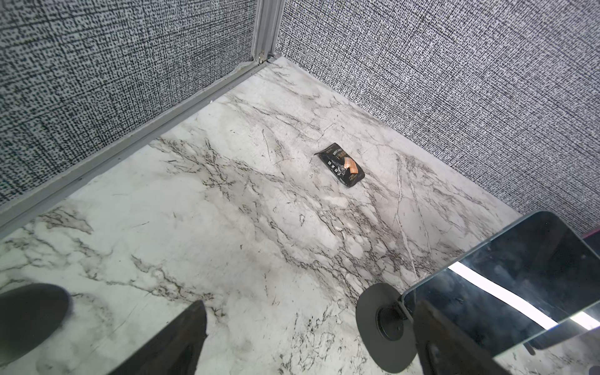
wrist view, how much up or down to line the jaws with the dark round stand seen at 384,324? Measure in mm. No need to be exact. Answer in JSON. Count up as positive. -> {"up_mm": -148}
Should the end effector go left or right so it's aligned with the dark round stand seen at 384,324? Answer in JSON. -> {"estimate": "right"}
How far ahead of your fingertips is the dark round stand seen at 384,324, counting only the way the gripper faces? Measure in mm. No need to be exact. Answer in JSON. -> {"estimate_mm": 86}
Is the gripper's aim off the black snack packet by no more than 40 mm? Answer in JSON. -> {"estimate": false}
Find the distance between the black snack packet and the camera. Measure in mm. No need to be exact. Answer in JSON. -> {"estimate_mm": 328}
